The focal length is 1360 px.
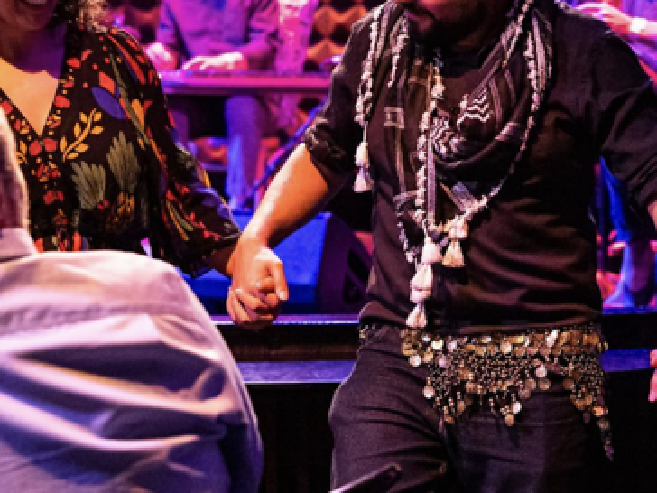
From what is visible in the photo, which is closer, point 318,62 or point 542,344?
point 542,344

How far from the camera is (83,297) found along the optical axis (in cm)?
142

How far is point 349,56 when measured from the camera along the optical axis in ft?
7.73

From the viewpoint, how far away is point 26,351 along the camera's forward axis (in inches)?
53.7

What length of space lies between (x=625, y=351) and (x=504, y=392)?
1.27 metres

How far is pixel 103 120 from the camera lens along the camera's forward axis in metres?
2.39

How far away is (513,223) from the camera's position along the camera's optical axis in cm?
215

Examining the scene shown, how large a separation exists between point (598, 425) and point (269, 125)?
4.53 m

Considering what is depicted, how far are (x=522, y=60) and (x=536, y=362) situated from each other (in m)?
0.49

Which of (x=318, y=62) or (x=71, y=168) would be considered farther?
(x=318, y=62)

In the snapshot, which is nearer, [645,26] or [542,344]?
[542,344]

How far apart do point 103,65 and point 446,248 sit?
72 centimetres

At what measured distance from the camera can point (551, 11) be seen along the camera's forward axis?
7.31ft

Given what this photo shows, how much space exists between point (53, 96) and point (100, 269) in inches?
39.2

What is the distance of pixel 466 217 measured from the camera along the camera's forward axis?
85.1 inches

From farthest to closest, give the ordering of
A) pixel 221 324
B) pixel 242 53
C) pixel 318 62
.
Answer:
pixel 318 62 → pixel 242 53 → pixel 221 324

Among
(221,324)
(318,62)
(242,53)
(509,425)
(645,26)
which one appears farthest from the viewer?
(318,62)

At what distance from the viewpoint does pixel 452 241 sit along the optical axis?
7.07ft

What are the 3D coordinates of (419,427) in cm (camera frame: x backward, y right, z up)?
(-218, 15, -29)

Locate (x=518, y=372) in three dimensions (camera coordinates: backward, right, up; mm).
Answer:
(-2119, 299, -199)

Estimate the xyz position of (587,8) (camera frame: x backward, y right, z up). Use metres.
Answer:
(-5.05, 0.98, 0.90)

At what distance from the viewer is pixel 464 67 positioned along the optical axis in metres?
2.23

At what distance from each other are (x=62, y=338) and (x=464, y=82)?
3.37ft
